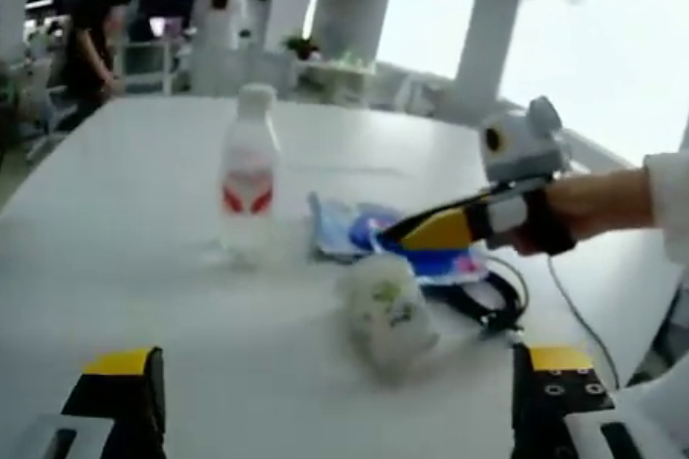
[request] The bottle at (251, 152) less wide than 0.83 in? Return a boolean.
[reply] False
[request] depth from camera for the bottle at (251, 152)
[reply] The depth is 27.6 cm.
